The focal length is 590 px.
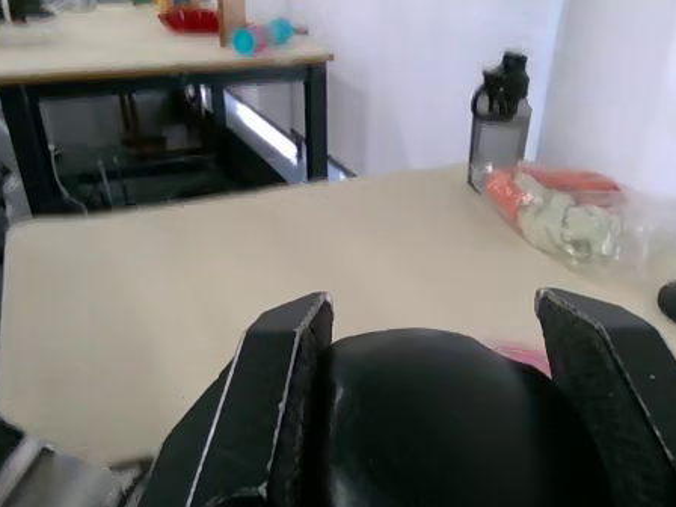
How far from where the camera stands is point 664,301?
0.626m

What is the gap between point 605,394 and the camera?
0.069 m

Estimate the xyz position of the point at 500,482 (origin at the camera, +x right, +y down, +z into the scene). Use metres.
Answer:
(0.019, 0.026, 0.065)

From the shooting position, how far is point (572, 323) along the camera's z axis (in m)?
0.082

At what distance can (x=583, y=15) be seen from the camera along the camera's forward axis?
3.183 ft

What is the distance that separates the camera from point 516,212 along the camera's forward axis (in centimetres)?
76.1

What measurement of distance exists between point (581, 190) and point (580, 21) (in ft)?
1.228

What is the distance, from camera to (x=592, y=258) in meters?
0.687

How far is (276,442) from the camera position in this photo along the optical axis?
0.201ft

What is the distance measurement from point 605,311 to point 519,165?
81.5 centimetres

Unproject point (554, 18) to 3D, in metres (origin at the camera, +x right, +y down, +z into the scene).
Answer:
(0.390, -0.422, 1.039)

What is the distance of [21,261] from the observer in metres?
0.730

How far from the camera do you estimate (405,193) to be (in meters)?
0.912

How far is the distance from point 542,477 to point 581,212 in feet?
2.364

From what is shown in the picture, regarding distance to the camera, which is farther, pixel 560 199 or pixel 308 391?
pixel 560 199

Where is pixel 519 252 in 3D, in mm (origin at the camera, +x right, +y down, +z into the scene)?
(234, -1, 742)

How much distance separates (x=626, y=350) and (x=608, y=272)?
67.5 centimetres

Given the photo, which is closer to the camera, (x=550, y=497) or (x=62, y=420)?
(x=550, y=497)

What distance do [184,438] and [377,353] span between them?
29mm

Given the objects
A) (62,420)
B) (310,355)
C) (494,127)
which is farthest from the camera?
(494,127)

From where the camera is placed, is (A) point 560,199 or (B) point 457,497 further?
(A) point 560,199

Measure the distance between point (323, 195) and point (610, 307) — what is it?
0.834 meters

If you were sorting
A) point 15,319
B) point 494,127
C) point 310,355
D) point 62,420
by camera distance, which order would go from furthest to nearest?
1. point 494,127
2. point 15,319
3. point 62,420
4. point 310,355
